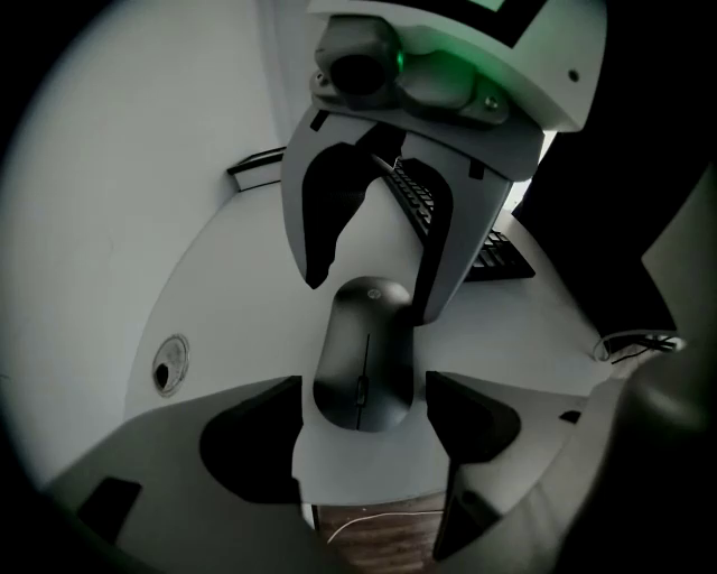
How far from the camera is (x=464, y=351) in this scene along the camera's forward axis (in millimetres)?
123

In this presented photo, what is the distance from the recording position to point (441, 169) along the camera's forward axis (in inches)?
2.87

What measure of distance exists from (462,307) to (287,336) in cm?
16.0

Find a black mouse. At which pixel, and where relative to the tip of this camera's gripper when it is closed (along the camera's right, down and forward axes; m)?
[364,357], offset (-0.006, -0.016, -0.023)

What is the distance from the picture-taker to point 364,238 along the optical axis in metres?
0.21

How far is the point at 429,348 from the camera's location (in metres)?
0.13

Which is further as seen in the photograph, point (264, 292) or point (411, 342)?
point (264, 292)

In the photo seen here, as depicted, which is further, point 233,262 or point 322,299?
point 233,262

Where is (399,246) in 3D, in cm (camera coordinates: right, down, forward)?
(4.6, -5.0, 19.5)

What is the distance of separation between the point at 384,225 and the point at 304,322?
0.16m

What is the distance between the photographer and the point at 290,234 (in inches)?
4.65

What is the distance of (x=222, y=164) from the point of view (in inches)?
11.39

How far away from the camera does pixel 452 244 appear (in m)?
0.09

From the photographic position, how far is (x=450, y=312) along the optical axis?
0.14 metres

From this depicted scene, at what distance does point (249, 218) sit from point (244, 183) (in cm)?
18.6

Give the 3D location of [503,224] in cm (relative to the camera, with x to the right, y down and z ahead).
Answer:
(25.5, -11.3, 23.9)

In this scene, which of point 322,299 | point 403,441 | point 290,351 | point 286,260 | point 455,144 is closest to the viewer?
point 455,144

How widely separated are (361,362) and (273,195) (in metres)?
0.36
